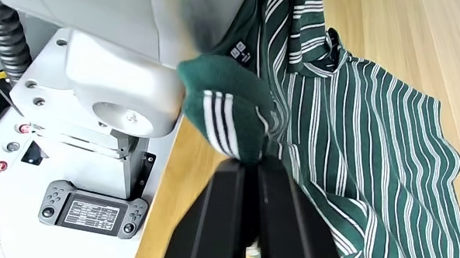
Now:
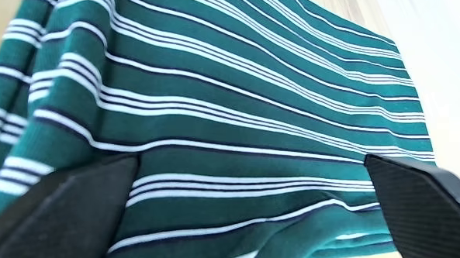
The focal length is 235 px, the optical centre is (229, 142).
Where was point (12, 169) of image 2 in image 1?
moved
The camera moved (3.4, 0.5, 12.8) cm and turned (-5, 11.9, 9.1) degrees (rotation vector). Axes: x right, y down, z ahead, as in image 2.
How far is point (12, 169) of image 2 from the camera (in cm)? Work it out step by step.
Match in image 1: it moved, so can't triangulate
Depth by eye ≈ 6.9 cm
